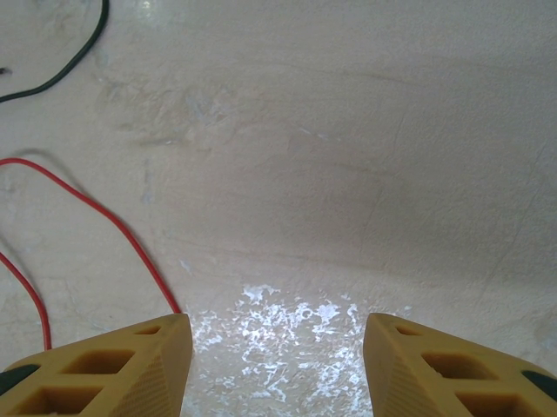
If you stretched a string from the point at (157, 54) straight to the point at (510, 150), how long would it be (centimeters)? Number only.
18.4

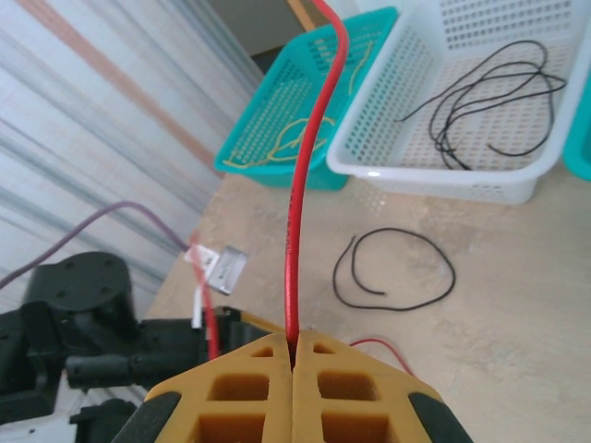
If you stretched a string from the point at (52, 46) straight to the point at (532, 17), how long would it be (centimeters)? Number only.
76.8

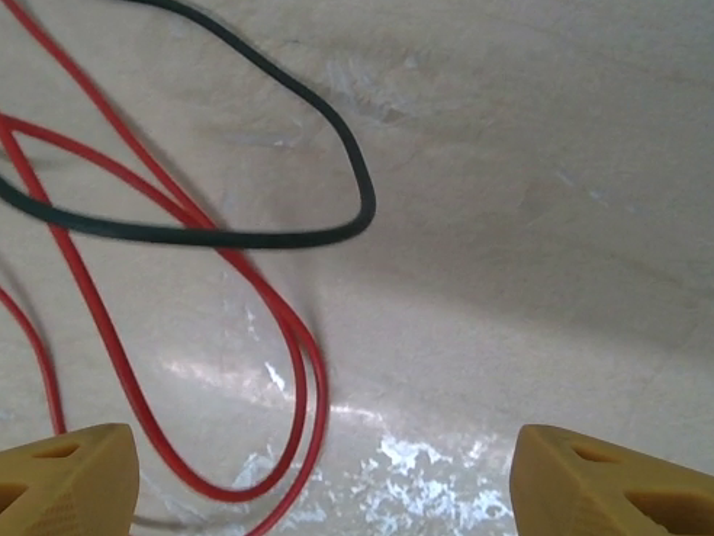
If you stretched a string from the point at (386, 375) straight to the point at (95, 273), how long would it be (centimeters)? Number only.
9.9

